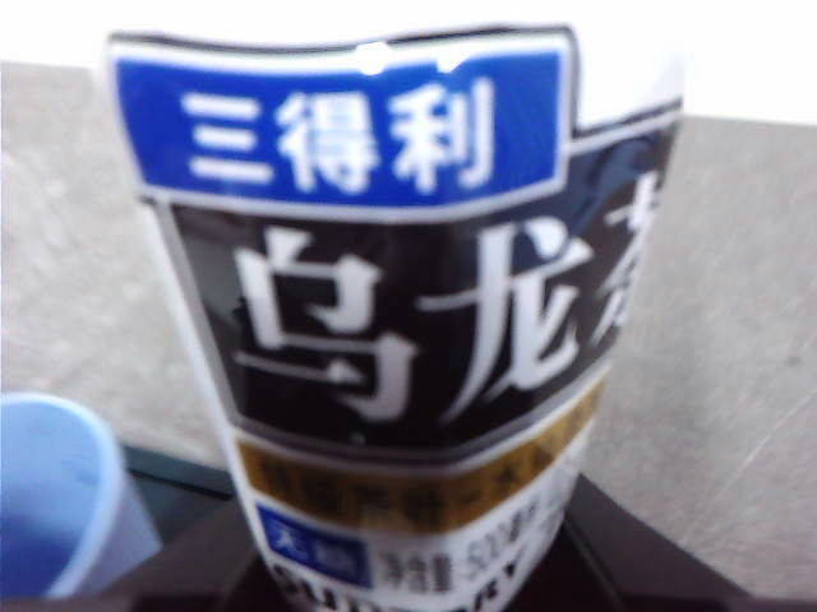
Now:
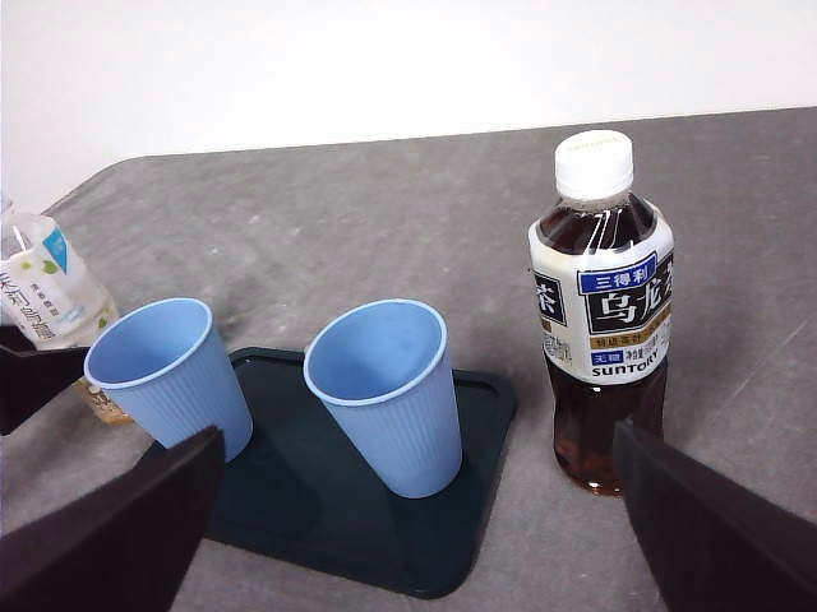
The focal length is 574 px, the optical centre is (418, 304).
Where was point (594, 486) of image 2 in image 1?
out of view
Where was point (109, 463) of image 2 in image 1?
out of view
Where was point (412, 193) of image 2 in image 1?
hidden
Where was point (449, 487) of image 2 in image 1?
out of view
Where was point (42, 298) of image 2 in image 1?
out of view
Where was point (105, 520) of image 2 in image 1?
on the gripper
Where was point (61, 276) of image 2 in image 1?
out of view
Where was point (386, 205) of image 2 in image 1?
hidden
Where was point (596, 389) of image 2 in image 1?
out of view
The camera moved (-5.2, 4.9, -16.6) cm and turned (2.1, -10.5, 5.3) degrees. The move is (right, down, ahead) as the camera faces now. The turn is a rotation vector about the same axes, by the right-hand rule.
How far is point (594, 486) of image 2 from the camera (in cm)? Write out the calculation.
In image 1: out of view, so can't triangulate
Depth ≈ 33.9 cm
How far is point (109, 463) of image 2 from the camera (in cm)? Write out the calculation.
In image 1: out of view, so can't triangulate
Depth ≈ 45.3 cm
